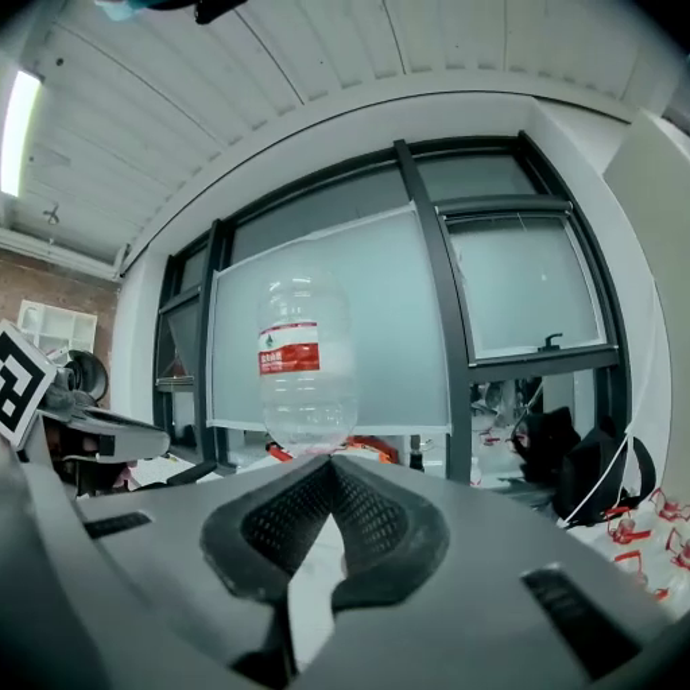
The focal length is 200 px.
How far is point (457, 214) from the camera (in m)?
0.821
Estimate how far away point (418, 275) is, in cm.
94.3
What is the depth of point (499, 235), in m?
0.797
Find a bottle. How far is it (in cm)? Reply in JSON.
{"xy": [306, 375], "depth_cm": 39.9}
